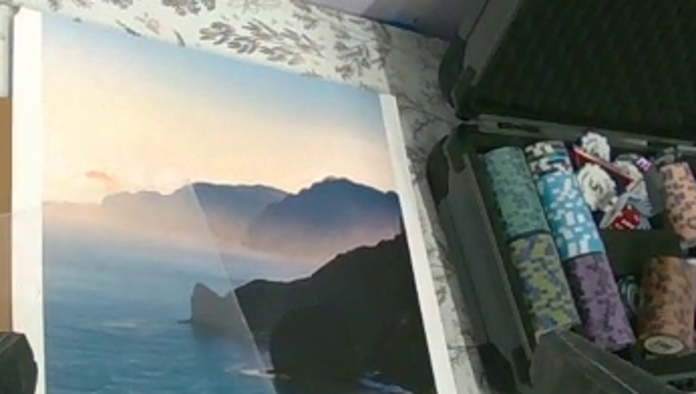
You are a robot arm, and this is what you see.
Relative to the camera, the spot at pixel (81, 290) sits at a depth of 471 millimetres.
Given the spot at pixel (294, 137) and the spot at pixel (178, 328), the farther one from the lens is the spot at pixel (294, 137).
In camera coordinates, the spot at pixel (628, 127) has a depth of 769 millimetres.
